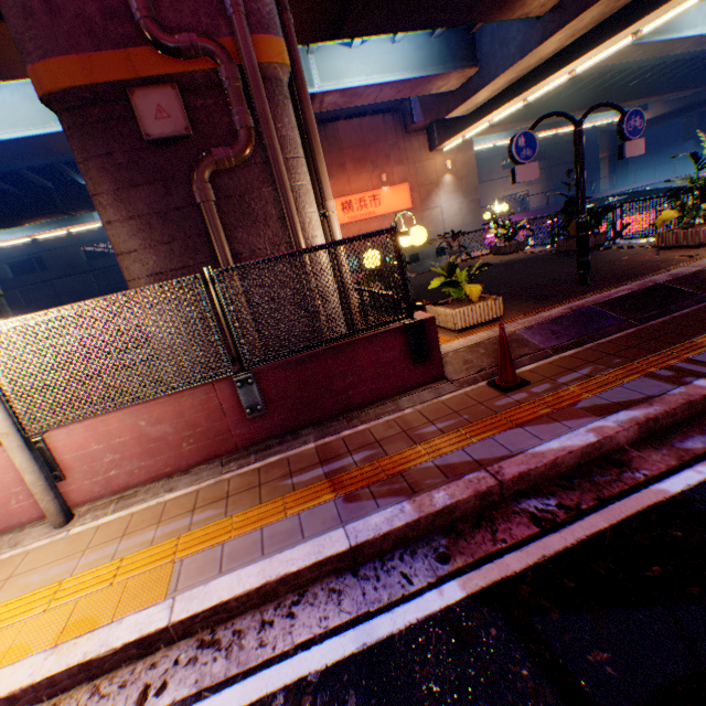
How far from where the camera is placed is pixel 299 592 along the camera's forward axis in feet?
8.89

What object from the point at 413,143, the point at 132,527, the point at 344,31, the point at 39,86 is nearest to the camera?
the point at 132,527

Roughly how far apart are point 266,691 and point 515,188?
62.3 m

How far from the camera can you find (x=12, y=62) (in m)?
8.16

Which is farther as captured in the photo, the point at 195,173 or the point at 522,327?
the point at 522,327

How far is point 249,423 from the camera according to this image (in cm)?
450

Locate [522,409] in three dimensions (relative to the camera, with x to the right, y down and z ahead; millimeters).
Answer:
(1919, 644, 4000)

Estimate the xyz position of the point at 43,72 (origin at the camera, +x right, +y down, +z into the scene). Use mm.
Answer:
(-3790, -3439, 4324)

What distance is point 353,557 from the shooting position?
9.22 feet

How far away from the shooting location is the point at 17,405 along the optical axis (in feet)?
11.8

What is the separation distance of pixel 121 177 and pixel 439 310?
5428 mm

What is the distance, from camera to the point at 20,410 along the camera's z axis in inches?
143

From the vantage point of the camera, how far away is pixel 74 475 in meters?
4.08

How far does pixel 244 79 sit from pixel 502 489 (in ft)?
19.7

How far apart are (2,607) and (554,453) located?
499 centimetres

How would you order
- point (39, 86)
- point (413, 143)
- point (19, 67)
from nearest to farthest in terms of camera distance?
point (39, 86) < point (19, 67) < point (413, 143)

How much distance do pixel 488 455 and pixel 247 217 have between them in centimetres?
460

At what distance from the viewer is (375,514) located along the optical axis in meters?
3.03

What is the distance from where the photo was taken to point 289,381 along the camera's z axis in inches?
178

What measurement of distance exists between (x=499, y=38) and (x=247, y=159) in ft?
47.7

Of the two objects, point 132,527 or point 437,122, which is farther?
point 437,122

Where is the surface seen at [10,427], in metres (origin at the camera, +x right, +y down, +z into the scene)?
(-3.45, 0.75, 3.55)

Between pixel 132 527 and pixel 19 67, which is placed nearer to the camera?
pixel 132 527
